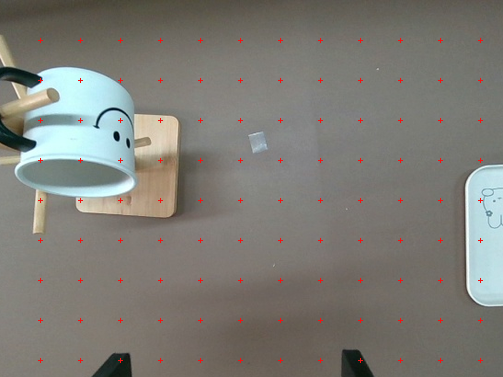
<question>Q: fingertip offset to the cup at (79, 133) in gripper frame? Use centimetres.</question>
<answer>left: 13.1cm, up: 12.3cm and forward: 12.2cm</answer>
